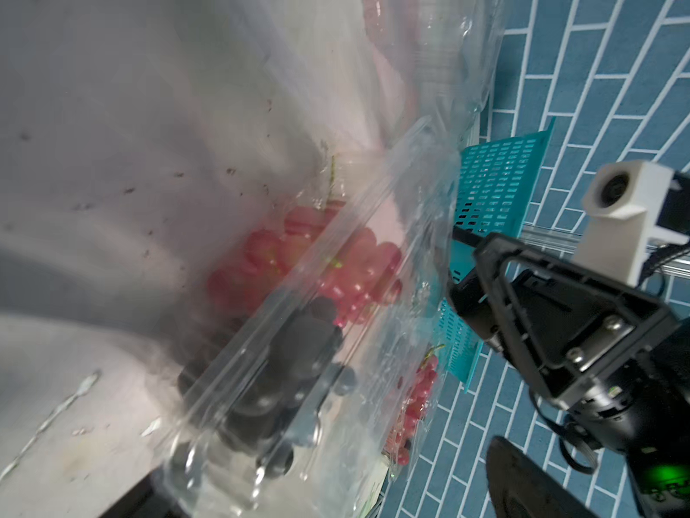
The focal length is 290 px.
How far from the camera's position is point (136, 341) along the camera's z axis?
107 mm

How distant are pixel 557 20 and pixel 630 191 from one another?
0.33m

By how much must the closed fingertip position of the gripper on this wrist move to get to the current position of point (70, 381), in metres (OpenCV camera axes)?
(-0.090, -0.018, 0.000)

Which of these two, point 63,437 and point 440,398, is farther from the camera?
point 440,398

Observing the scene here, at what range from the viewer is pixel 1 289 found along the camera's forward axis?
0.247 ft

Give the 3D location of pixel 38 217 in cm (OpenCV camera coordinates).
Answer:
(-8.3, -1.1, 7.9)

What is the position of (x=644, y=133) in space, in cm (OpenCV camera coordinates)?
(44.1, -17.2, 43.6)

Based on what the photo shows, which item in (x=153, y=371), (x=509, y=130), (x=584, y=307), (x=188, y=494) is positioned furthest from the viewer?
(x=509, y=130)

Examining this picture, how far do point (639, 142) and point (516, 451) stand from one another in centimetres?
58.9

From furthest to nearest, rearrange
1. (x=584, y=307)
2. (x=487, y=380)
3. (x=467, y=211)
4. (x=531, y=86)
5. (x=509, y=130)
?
(x=487, y=380) → (x=509, y=130) → (x=531, y=86) → (x=467, y=211) → (x=584, y=307)

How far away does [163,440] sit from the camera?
121mm

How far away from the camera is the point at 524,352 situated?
149 mm

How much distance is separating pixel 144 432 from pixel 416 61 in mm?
288

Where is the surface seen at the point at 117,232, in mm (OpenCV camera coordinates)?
(-74, -8, 95)

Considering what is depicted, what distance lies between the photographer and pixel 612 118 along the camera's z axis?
1.435ft

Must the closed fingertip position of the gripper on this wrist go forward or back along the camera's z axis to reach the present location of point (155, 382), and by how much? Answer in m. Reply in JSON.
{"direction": "forward", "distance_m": 0.025}

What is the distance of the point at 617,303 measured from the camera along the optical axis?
0.415 feet

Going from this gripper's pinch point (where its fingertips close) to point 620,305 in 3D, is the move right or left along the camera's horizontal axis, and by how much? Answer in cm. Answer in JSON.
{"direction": "right", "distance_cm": 12.1}

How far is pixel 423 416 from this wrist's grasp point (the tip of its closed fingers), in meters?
0.30

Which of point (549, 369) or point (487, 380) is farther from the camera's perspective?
point (487, 380)

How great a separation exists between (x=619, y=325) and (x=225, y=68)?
188mm

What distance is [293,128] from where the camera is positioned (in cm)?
14.8

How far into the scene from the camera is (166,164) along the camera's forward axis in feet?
0.34

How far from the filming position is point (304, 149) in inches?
6.23

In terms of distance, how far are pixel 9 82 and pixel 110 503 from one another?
140 millimetres

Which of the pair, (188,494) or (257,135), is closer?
(188,494)
